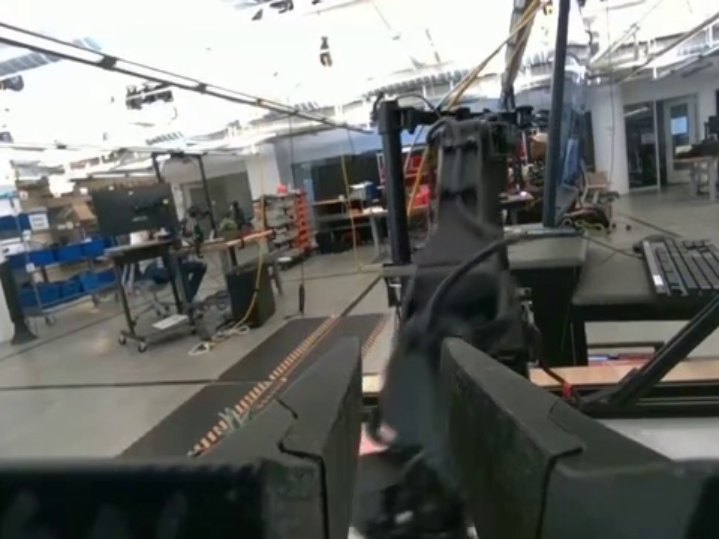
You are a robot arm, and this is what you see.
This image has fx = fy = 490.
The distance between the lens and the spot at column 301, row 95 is 531.2 centimeters.
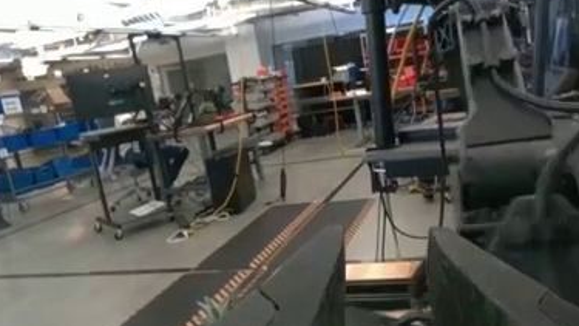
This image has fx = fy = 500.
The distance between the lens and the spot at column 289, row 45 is 577.4 centimeters.
